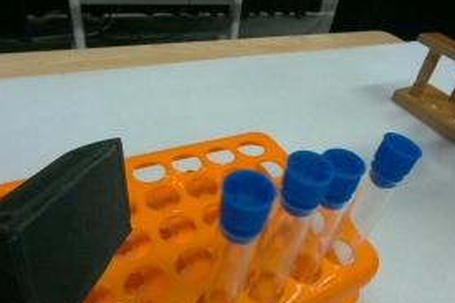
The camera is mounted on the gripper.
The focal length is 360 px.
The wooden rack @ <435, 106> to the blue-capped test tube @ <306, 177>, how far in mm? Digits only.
353

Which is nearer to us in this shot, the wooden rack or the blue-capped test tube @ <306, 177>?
blue-capped test tube

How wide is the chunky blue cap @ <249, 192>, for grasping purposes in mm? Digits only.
13

